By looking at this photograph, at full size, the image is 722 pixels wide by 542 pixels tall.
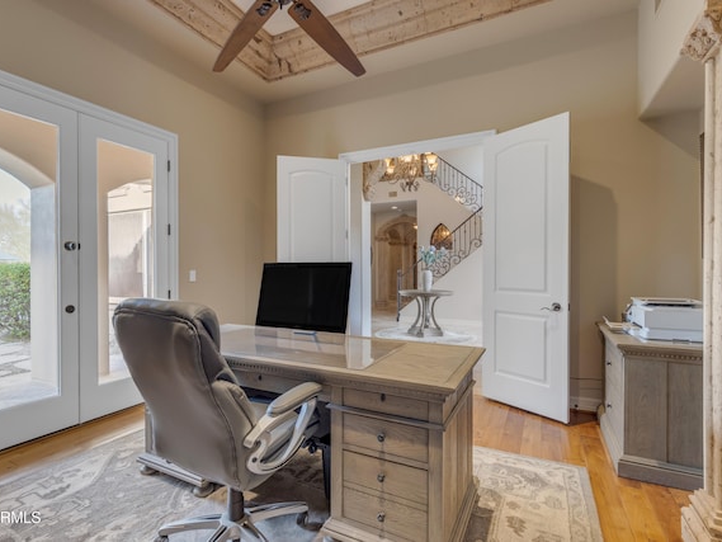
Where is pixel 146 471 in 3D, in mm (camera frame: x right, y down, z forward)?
(-1249, 1167, 2180)

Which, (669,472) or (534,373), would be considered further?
(534,373)

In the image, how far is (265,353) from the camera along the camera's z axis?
1860 mm

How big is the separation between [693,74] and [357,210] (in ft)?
10.3

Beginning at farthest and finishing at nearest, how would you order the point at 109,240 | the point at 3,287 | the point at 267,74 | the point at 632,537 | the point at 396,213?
the point at 396,213
the point at 267,74
the point at 109,240
the point at 3,287
the point at 632,537

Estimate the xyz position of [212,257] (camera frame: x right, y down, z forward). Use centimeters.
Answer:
(-160, -15, 405)

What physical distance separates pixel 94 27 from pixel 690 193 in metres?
4.77

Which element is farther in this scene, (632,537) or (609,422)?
(609,422)

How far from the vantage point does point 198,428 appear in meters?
1.33

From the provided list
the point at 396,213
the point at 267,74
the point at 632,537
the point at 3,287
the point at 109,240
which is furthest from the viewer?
the point at 396,213

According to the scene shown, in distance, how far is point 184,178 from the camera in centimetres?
373

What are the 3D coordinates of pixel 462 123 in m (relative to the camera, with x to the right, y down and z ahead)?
(0.97, -1.41, 3.63)

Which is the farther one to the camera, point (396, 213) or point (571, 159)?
point (396, 213)

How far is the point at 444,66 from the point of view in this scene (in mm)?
3700

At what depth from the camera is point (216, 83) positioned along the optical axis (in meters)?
4.02

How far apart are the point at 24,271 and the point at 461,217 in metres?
8.30

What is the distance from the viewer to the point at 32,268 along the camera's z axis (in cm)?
264

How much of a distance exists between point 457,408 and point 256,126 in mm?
4197

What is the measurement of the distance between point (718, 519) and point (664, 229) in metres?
2.20

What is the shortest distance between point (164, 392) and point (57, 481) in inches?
57.0

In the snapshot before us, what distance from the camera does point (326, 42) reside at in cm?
250

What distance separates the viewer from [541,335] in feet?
10.00

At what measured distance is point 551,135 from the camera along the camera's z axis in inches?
117
